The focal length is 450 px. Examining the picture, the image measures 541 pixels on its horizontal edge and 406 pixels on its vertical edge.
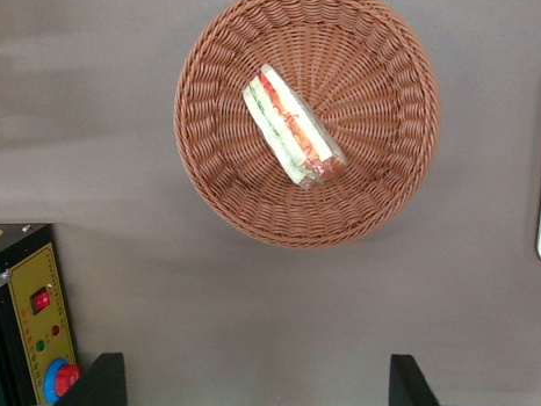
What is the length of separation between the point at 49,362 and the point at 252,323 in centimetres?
27.7

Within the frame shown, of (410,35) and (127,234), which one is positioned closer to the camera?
(410,35)

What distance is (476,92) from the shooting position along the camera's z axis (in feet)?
1.719

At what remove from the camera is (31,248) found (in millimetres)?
581

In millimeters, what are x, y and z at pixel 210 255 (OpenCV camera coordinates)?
(-80, 72, 615)

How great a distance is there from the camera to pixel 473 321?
60.6 cm

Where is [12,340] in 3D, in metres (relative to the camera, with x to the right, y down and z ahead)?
(-0.308, 0.165, 0.548)

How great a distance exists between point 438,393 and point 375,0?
1.778 feet

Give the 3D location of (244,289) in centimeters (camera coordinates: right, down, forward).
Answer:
(-3.6, 12.0, 62.5)

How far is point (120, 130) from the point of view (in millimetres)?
579

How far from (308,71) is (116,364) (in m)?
0.437

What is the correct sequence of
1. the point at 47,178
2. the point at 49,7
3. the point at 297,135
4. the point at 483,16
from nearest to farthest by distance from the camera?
the point at 297,135, the point at 483,16, the point at 49,7, the point at 47,178

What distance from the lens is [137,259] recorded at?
2.058 feet

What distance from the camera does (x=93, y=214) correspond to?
0.614 metres

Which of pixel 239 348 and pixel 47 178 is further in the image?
pixel 239 348

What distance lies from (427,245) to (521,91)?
0.715ft

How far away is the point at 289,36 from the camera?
1.693 feet

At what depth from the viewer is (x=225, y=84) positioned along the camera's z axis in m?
0.538

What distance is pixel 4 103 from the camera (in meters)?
0.583

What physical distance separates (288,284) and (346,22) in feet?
1.111

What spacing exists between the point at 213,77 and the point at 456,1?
0.288 meters

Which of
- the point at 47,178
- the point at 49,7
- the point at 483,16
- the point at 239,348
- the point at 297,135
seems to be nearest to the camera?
the point at 297,135

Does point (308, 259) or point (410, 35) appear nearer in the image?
point (410, 35)
